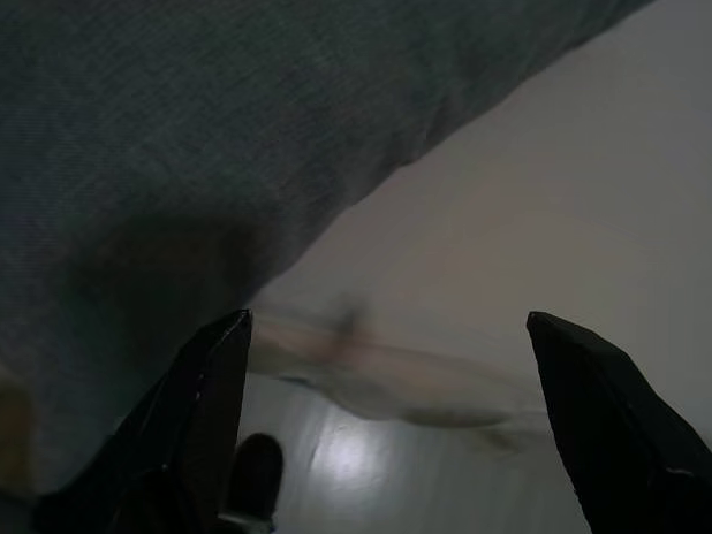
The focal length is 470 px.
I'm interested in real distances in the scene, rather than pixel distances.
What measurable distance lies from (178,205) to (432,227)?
0.16 meters

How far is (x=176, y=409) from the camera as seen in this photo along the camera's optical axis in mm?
72

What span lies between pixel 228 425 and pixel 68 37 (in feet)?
0.36

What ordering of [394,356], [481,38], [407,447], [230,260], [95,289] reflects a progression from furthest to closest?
[407,447]
[394,356]
[481,38]
[230,260]
[95,289]

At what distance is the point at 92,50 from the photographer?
0.12m

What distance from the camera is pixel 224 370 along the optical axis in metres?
0.09

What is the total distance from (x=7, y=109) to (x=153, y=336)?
71 mm

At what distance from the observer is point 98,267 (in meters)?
0.12

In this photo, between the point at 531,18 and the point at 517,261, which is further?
the point at 517,261

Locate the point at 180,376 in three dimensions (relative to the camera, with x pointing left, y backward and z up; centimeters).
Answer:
(3.0, -7.8, -1.8)

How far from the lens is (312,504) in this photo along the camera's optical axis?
0.69m

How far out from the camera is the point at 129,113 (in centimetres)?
12.2

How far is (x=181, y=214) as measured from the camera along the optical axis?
12.8 cm

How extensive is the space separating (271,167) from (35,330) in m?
0.08

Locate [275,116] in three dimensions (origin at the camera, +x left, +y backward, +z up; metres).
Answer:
(0.024, -0.136, 0.044)

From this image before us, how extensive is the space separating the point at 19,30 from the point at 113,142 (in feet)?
0.13

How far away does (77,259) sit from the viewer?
119 millimetres

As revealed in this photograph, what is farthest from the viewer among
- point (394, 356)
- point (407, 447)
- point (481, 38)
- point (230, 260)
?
point (407, 447)

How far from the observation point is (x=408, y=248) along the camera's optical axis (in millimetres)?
252

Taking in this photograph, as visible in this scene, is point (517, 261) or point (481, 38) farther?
point (517, 261)

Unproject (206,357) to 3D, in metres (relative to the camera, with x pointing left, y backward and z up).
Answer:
(0.027, -0.083, -0.016)

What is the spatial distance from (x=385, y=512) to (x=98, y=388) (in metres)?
0.63

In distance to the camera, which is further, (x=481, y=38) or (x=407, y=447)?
(x=407, y=447)
